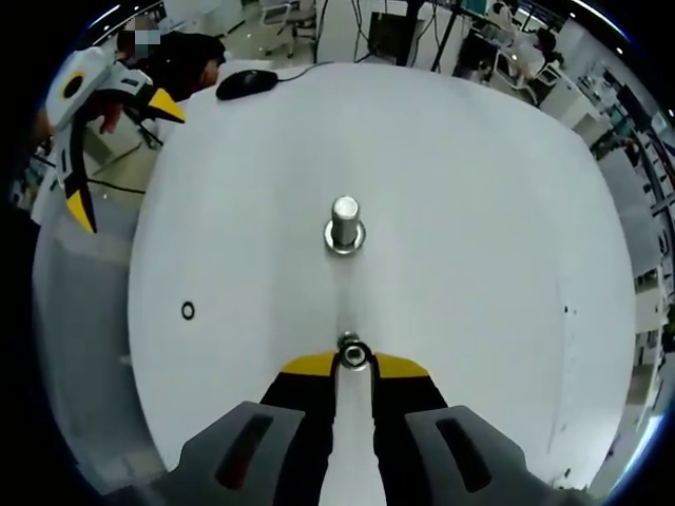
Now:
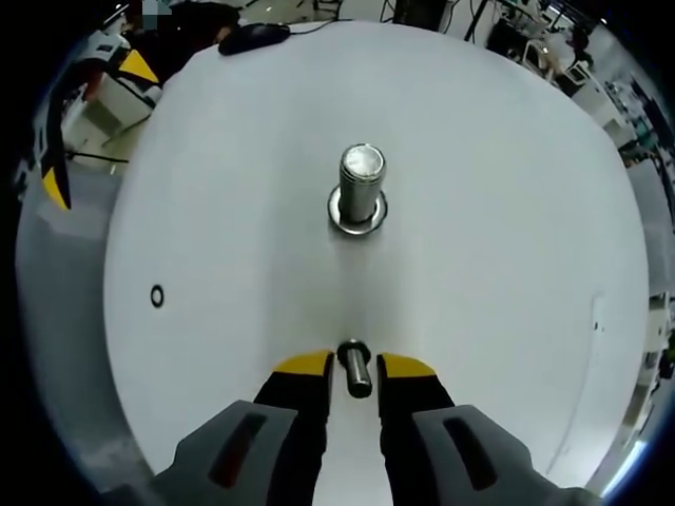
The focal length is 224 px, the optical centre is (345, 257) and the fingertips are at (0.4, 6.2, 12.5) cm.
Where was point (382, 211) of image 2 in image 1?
[362, 235]
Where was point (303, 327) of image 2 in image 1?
[304, 332]
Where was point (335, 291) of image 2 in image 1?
[331, 300]
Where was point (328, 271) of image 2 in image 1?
[325, 285]
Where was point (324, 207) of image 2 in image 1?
[320, 234]
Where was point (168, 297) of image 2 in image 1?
[197, 311]
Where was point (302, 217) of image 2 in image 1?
[303, 243]
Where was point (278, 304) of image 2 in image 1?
[287, 313]
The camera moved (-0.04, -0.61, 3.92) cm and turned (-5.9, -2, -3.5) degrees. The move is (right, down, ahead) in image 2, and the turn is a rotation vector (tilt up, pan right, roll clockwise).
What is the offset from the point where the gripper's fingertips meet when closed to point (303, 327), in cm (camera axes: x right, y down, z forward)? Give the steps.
Same point in image 1: (304, 332)
Lens distortion: small
Without the rotation = (304, 332) rotated by (5.9, 2, 3.5) degrees = (309, 304)
Parallax in y = 304 - 327 = -23 px
Pixels from centre = 304 - 257 = 47 px
Depth = (focal length * move down - pixels from centre * move ahead) / parallax = (224 * (-0.61) - 47 * 3.92) / (-23) = (-136.64 - 184.24) / (-23) = -320.88 / (-23) = 14.0 cm
Right of the camera ≈ -2.8 cm
Down from the camera ≈ 4.6 cm
Offset = (right, down, depth) - fingertips = (-2.8, 4.6, 14.0) - (0.4, 6.2, 12.5) = (-3.2, -1.6, 1.5) cm
Between the fingers? maybe
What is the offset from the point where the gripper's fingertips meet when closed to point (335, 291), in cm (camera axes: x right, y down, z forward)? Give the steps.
Same point in image 1: (331, 300)
Lens distortion: small
Without the rotation = (331, 300) rotated by (5.9, 2, 3.5) degrees = (337, 276)
Parallax in y = 276 - 291 = -15 px
Pixels from centre = 276 - 257 = 19 px
Depth = (focal length * move down - pixels from centre * move ahead) / parallax = (224 * (-0.61) - 19 * 3.92) / (-15) = (-136.64 - 74.48) / (-15) = -211.12 / (-15) = 14.1 cm
Right of the camera = (x - centre x) * depth / focal length = (335 - 345) * 14.1 / 224 = -0.6 cm
Down from the camera = (y - centre y) * depth / focal length = (291 - 257) * 14.1 / 224 = 2.1 cm
Offset = (right, down, depth) - fingertips = (-0.6, 2.1, 14.1) - (0.4, 6.2, 12.5) = (-1.0, -4.1, 1.6) cm
Between the fingers? no
